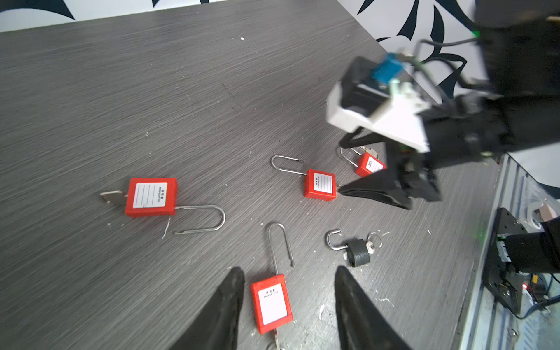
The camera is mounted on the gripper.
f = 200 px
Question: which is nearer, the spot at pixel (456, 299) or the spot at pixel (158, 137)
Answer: The spot at pixel (158, 137)

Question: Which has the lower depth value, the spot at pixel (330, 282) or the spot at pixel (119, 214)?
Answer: The spot at pixel (119, 214)

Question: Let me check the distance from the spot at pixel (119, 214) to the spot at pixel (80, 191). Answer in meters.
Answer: 0.049 m

